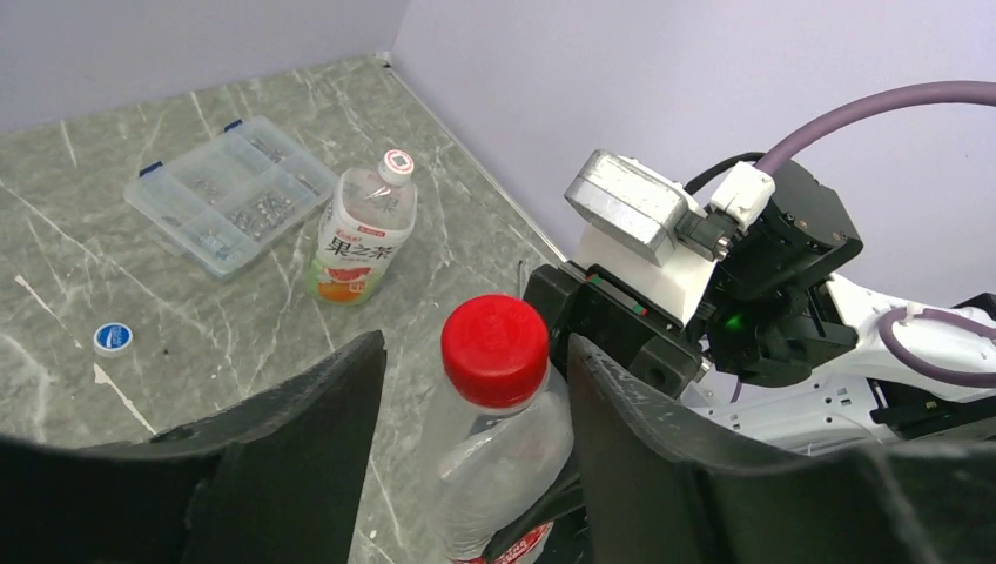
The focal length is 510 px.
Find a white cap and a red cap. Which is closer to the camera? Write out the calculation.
White cap: pixel (112, 337), depth ≈ 47.3 cm
Red cap: pixel (496, 341), depth ≈ 15.3 cm
Depths: 15.3 < 47.3
Closer: red cap
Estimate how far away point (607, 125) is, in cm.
77.3
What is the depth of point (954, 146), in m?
0.563
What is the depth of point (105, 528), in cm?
4.8
